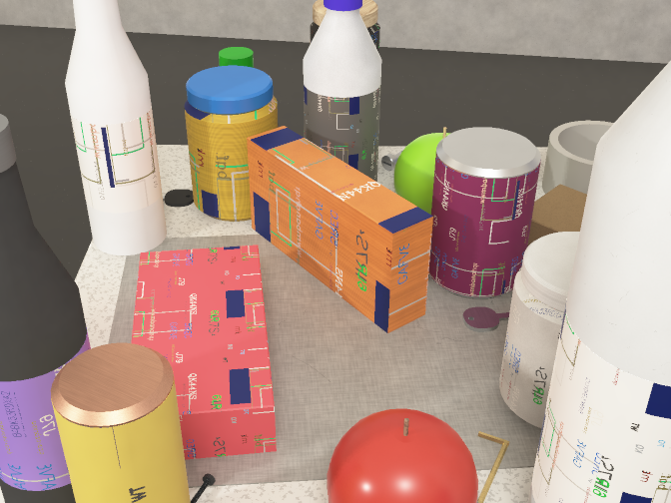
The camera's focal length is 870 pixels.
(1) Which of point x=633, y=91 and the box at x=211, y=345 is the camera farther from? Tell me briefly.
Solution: It's point x=633, y=91.
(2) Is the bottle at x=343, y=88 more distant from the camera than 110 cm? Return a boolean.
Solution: false
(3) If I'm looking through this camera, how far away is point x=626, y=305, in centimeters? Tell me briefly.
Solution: 33.9 cm, roughly.
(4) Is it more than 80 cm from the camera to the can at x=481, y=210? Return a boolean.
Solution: false
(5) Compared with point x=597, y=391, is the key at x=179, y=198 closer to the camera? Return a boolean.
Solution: false
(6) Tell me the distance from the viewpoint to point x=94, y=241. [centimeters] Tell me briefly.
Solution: It's roughly 70.4 cm from the lens.
